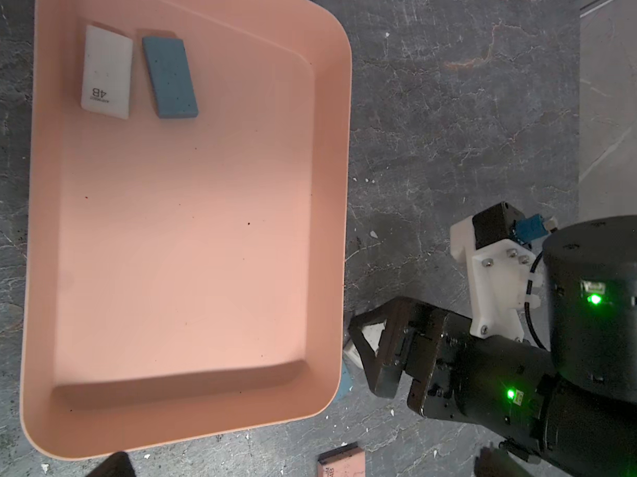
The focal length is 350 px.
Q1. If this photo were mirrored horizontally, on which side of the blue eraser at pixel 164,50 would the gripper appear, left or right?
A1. left

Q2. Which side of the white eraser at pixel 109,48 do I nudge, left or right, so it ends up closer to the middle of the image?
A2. left

